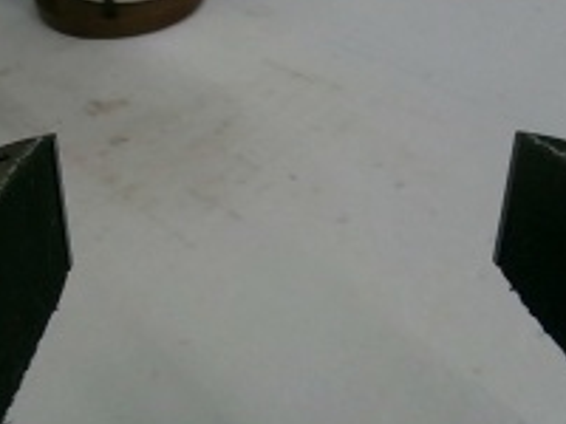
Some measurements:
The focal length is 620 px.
[request] how far away is point (389, 244) from the camera in this shot
Tell me briefly.
[reply] I'd estimate 23.6 centimetres.
[request] depth of point (391, 258)
Tell me briefly.
[reply] It's roughly 23.1 centimetres from the lens.
[request] Point (338, 162) is how far from the camera? Tell me briefly.
[reply] Around 26.9 centimetres.
[request] Say the depth of point (403, 326). Tell me briefly.
[reply] 20.9 centimetres, roughly.
[request] Point (120, 323) or point (369, 46): which one is nearer the camera? Tell me briefly.
[reply] Point (120, 323), it seems.
[request] Point (389, 244) is how far from point (338, 162)? Tell me briefly.
[reply] ~5.0 centimetres
